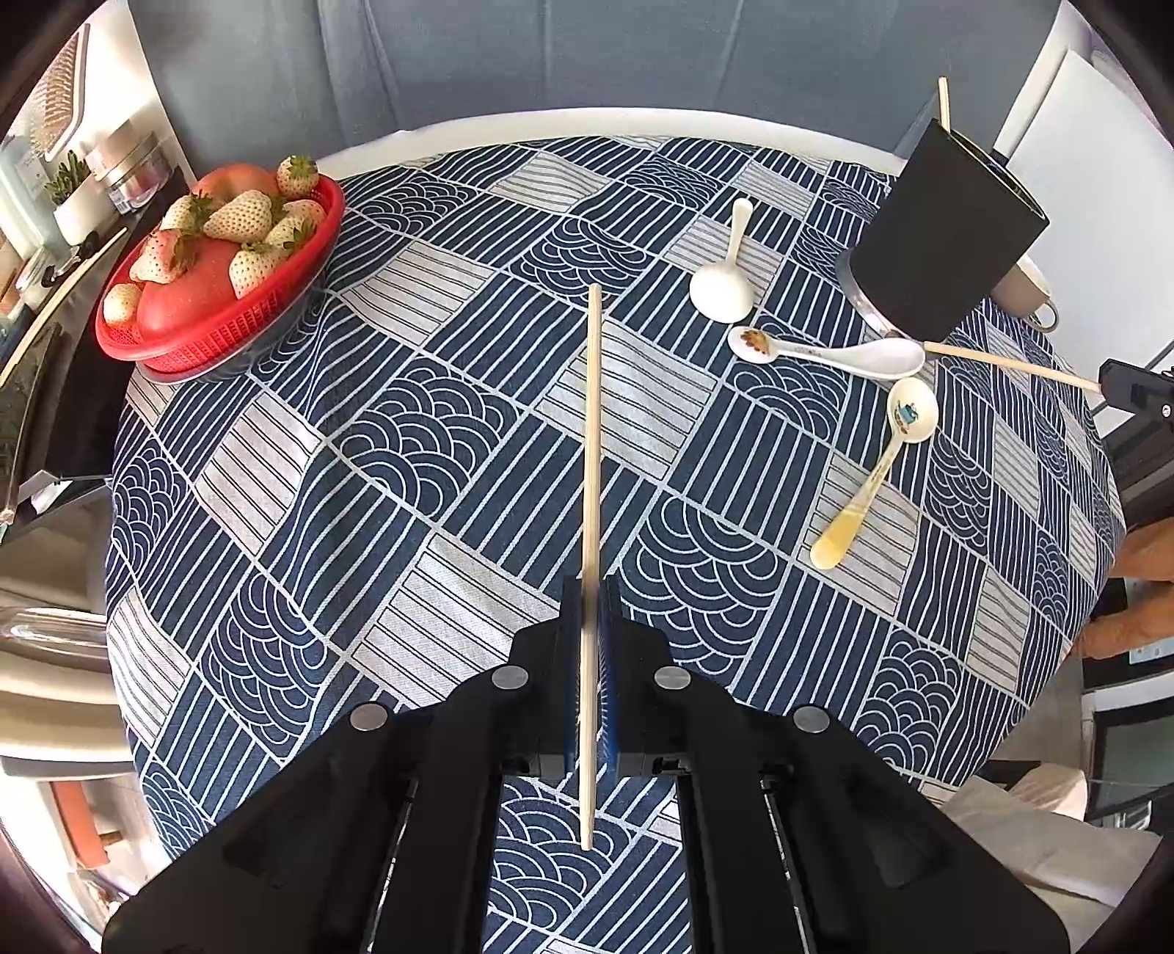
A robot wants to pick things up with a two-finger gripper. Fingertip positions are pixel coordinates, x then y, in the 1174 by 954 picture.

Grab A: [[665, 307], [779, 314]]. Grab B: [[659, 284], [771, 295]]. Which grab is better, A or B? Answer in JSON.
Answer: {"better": "B", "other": "slips"}

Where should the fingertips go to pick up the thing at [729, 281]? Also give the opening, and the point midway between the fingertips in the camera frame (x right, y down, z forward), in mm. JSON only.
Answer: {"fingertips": [[676, 274], [765, 316]], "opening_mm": 63, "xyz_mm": [87, -116, 262]}

